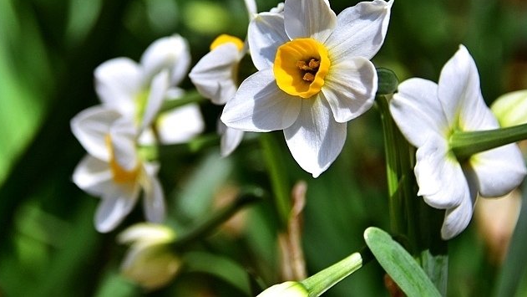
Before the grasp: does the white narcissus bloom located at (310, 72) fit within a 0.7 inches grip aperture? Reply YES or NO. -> NO
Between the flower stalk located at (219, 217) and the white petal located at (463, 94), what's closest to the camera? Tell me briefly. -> The white petal, it seems.
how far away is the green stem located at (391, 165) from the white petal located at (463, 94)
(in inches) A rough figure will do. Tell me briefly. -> Looks like 1 inch.
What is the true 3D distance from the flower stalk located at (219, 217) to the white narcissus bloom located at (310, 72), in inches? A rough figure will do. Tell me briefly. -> Around 2 inches, point to point.
